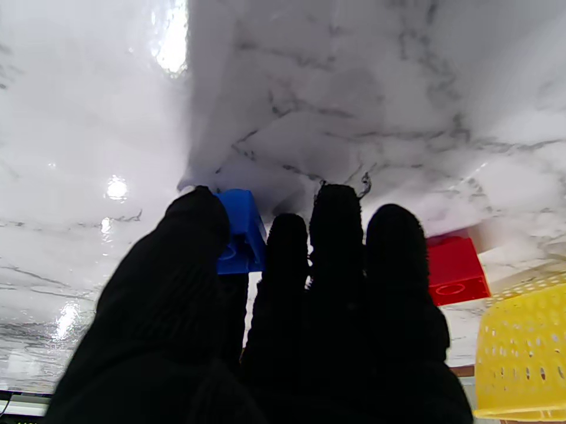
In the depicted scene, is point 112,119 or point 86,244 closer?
point 112,119

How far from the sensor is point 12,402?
1191mm

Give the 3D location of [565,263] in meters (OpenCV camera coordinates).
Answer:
(0.157, 0.029, 0.185)

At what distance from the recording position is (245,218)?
117 millimetres

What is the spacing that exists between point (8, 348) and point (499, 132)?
1.633 feet

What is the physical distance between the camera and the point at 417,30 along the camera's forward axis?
81 millimetres

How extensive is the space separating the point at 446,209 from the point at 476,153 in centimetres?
3.3

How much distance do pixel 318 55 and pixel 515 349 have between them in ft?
0.676

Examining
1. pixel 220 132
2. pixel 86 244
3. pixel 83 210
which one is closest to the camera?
pixel 220 132

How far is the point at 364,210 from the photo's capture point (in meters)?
0.142

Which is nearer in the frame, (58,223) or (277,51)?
(277,51)

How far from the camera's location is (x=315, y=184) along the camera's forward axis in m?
0.126

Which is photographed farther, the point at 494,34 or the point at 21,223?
the point at 21,223

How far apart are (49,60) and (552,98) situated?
5.55 inches

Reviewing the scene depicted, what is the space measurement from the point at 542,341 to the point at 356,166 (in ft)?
0.527

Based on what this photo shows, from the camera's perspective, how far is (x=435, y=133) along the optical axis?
0.108 metres

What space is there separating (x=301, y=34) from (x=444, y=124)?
0.054 meters

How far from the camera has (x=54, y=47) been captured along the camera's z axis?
3.19 inches

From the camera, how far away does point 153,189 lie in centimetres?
12.7

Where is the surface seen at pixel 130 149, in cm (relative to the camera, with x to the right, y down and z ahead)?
(-5.3, -2.2, 11.0)

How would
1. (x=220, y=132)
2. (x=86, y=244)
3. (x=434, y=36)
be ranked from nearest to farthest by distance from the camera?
(x=434, y=36)
(x=220, y=132)
(x=86, y=244)

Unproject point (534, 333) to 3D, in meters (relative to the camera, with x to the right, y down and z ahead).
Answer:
(0.145, 0.070, 0.189)

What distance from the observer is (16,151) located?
0.358 ft
